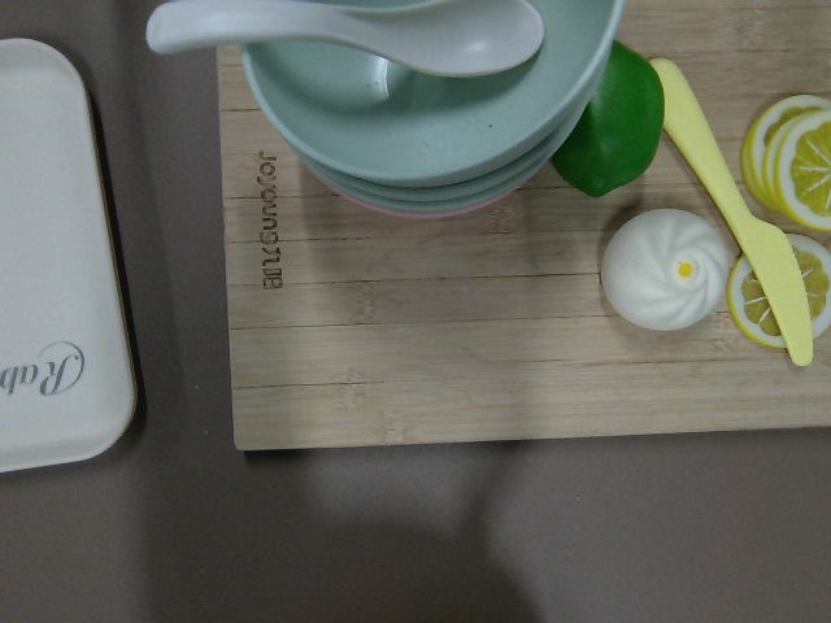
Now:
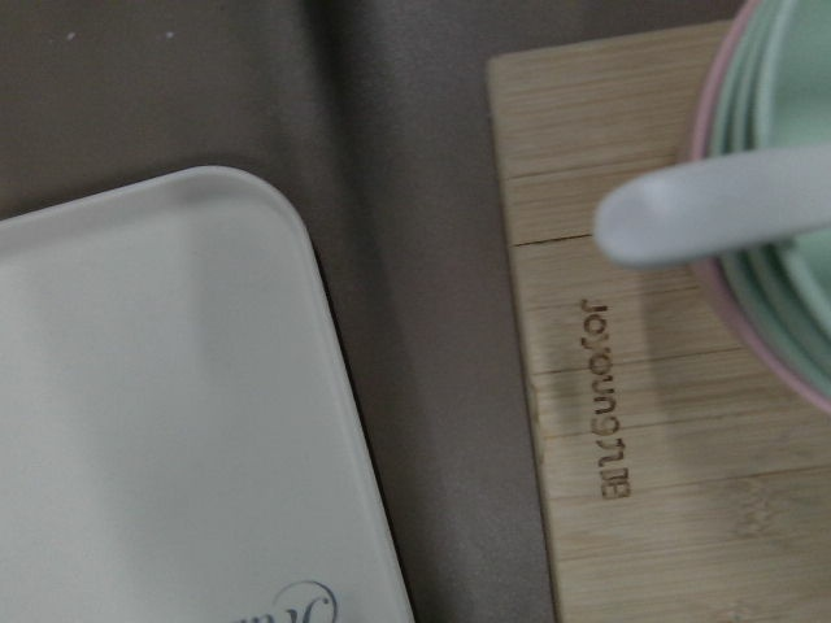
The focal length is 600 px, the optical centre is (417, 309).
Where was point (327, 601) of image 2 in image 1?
[77, 358]
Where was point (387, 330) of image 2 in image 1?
[139, 168]
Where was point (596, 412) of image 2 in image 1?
[263, 228]
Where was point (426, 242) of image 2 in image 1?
[172, 110]
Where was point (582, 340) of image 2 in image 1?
[257, 178]
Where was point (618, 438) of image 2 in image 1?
[277, 247]
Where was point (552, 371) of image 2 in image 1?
[236, 197]
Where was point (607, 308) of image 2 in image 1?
[276, 158]
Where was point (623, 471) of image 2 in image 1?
[279, 270]
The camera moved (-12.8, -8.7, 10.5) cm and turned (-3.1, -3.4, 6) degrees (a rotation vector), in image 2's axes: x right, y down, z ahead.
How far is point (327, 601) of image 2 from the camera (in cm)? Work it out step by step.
Same point in image 1: (77, 358)
Lens distortion: small
Without the rotation = (77, 358) rotated by (3.1, 3.4, -6) degrees = (129, 357)
Disparity in y = 357 - 601 = -244 px
Pixels from centre = 357 - 309 = 48 px
Depth = (focal length * move down - pixels from centre * move ahead) / disparity = (600 * (-8.7) - 48 * 10.5) / (-244) = (-5220 - 504) / (-244) = -5724 / (-244) = 23.5 cm
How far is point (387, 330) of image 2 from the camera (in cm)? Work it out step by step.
Same point in image 1: (139, 168)
Lens distortion: small
Without the rotation = (139, 168) rotated by (3.1, 3.4, -6) degrees = (163, 165)
Disparity in x = 163 - 387 = -224 px
Pixels from centre = 163 - 417 = -254 px
Depth = (focal length * move right - pixels from centre * move ahead) / disparity = (600 * (-12.8) - (-254) * 10.5) / (-224) = (-7680 - (-2667)) / (-224) = -5013 / (-224) = 22.4 cm
